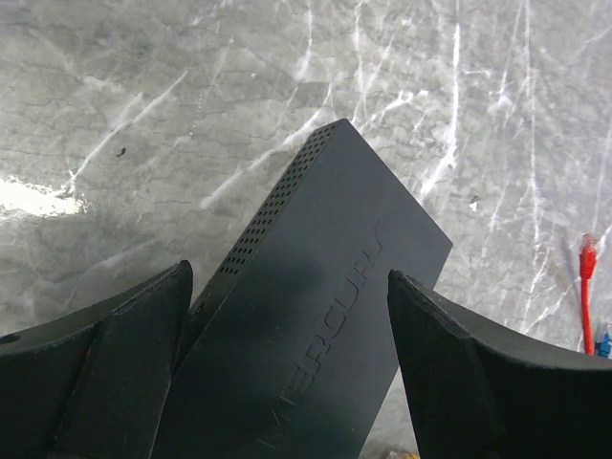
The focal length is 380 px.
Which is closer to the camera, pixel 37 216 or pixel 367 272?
pixel 37 216

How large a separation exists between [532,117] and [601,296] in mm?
216

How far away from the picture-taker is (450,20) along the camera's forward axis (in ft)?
0.85

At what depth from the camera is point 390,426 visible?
0.22m

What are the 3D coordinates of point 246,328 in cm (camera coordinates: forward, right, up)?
(14.3, -2.2, -3.7)

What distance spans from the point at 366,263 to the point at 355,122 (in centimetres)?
8.2

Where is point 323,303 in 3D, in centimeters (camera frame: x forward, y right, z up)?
(16.3, 0.8, -3.1)

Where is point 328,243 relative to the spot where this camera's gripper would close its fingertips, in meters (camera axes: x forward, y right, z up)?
(0.015, 0.016, 0.013)

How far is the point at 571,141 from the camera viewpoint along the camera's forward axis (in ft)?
1.17

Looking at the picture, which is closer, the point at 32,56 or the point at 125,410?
the point at 125,410

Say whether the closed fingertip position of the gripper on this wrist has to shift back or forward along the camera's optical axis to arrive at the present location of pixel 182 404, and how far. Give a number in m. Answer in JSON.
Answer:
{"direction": "back", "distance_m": 0.019}

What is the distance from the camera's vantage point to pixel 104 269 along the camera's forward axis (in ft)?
0.46

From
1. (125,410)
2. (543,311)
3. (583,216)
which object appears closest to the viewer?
(125,410)

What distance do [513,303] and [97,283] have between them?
0.29 metres

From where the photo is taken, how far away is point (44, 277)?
12.9cm

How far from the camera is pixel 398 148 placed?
0.23 metres

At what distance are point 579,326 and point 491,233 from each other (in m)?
0.17

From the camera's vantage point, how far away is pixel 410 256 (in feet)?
0.64

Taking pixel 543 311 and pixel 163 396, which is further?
pixel 543 311

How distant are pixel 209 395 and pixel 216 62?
0.14m

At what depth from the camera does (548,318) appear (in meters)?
0.32

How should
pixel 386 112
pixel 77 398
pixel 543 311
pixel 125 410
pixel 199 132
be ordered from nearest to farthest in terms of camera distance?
1. pixel 77 398
2. pixel 125 410
3. pixel 199 132
4. pixel 386 112
5. pixel 543 311

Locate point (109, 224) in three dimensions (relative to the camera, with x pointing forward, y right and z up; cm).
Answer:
(14.0, -7.4, 0.3)

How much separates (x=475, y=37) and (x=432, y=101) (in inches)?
3.04

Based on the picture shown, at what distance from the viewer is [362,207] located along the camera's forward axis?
0.17 metres

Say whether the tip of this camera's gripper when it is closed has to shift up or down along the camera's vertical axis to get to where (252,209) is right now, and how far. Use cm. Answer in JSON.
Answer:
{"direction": "up", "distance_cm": 2.8}

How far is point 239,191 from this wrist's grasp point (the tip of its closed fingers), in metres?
0.05
